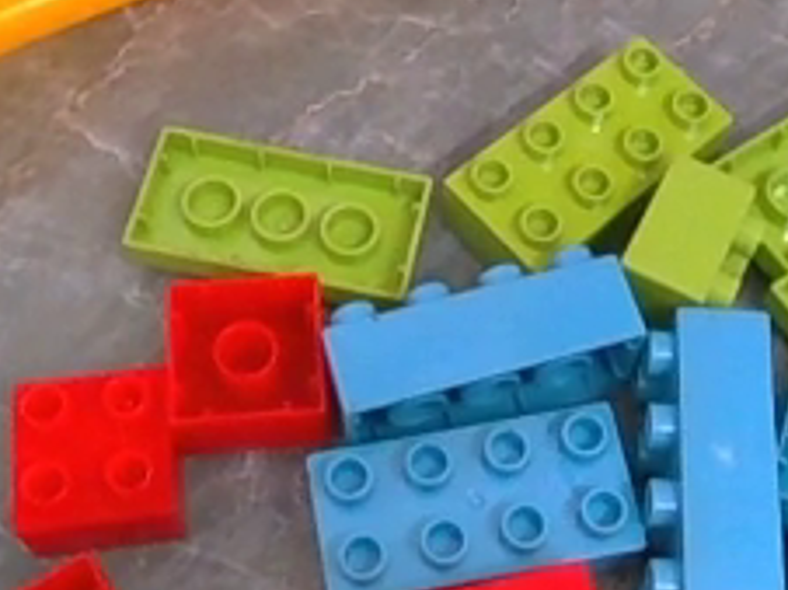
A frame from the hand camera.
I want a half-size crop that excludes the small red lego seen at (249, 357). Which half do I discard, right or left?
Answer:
left
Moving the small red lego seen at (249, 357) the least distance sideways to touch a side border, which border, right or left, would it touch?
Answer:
left
